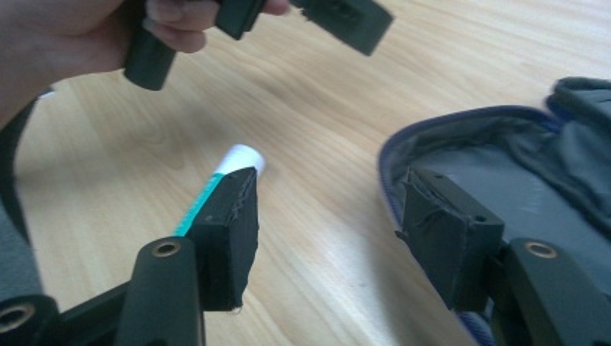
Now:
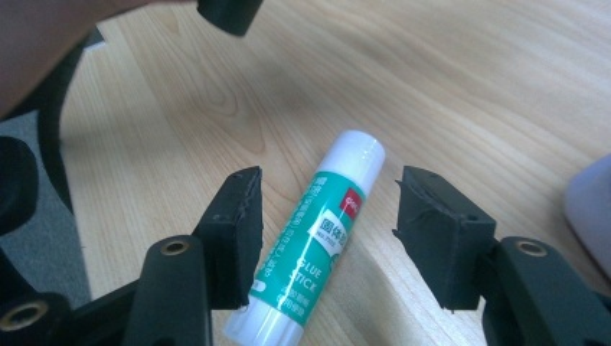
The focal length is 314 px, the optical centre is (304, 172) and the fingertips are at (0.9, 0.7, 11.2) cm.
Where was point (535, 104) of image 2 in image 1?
[381, 118]
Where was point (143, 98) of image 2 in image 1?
[88, 137]
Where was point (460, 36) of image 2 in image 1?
[337, 72]
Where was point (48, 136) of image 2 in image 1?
[4, 173]
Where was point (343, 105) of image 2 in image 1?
[245, 129]
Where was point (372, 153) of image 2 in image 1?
[253, 159]
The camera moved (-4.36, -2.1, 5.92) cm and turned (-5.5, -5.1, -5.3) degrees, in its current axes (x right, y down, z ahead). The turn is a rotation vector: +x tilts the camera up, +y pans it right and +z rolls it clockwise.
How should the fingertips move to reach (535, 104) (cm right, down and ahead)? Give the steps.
Same point in image 1: (381, 118)
Lens distortion: small
Without the rotation = (381, 118) rotated by (5.5, 5.1, 5.3) degrees = (420, 94)
Disparity in x = 420 - 535 = -115 px
Pixels from centre = 420 - 304 = 116 px
Depth = (focal length * move right - pixels from centre * move ahead) / disparity = (314 * (-4.36) - 116 * 5.92) / (-115) = (-1369.04 - 686.72) / (-115) = -2055.76 / (-115) = 17.9 cm
Right of the camera = (x - centre x) * depth / focal length = (535 - 304) * 17.9 / 314 = 13.2 cm
Down from the camera = (y - centre y) * depth / focal length = (104 - 172) * 17.9 / 314 = -3.9 cm
Offset = (right, down, depth) - fingertips = (13.2, -3.9, 17.9) - (0.9, 0.7, 11.2) = (12.3, -4.6, 6.7) cm
Between the fingers? no
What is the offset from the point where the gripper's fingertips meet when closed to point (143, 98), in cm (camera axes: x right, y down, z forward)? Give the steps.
Same point in image 1: (88, 137)
Lens distortion: small, but the parallax is too slight for a reliable depth
Depth by eye ≈ 20.8 cm
Right of the camera = (x - centre x) * depth / focal length = (143 - 304) * 20.8 / 314 = -10.7 cm
Down from the camera = (y - centre y) * depth / focal length = (98 - 172) * 20.8 / 314 = -4.9 cm
Offset = (right, down, depth) - fingertips = (-10.7, -4.9, 20.8) - (0.9, 0.7, 11.2) = (-11.6, -5.6, 9.6) cm
Between the fingers? no
